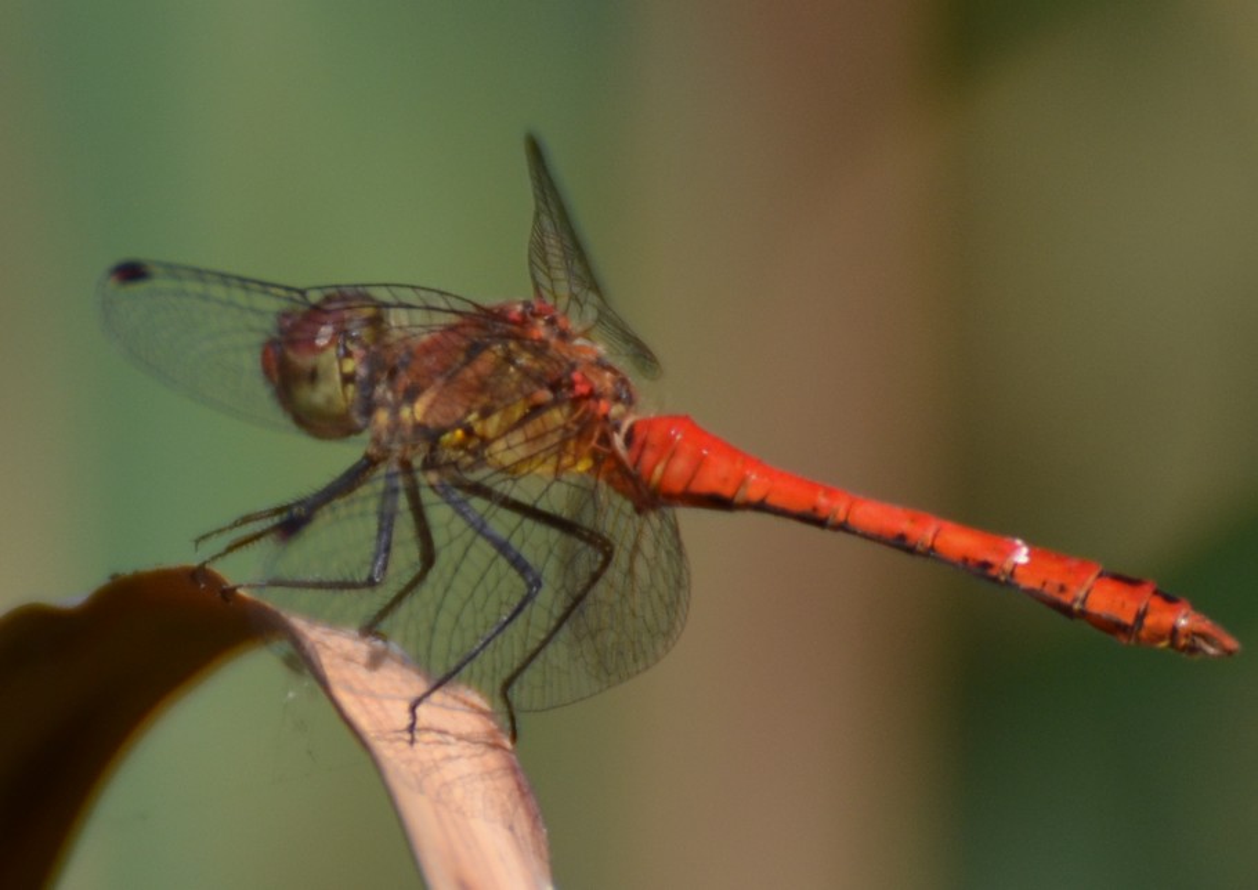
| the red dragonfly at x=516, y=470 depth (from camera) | 6.5 centimetres |
